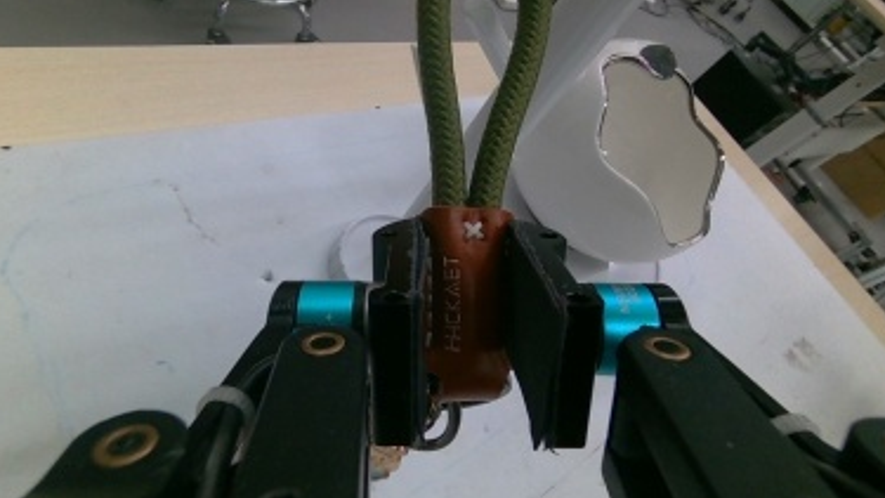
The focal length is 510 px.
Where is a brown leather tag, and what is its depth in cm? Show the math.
Pixel: (466, 230)
Endpoints: (466, 208), (466, 400)
Size in the image = 400 − 208 = 192 px
Physical size ≈ 3.6 cm
Distance = focal length × physical size ÷ size in the image = 510 × 3.6 ÷ 192 = 9.6 cm
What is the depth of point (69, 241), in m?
0.209
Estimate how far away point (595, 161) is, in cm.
25.2
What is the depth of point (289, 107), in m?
0.322
